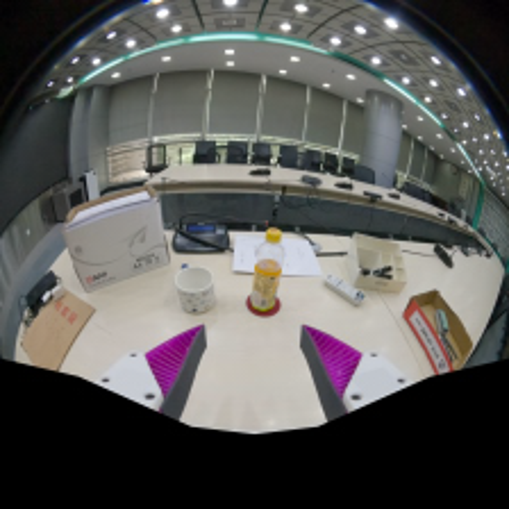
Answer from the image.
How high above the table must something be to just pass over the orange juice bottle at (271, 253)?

Its top is 213 mm up.

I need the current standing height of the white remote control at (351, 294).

It's 24 mm tall.

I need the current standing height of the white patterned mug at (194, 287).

Its top is 81 mm up.

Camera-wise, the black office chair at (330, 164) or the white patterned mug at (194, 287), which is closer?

Closer: the white patterned mug

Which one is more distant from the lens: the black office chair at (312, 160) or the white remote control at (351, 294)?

The more distant is the black office chair.

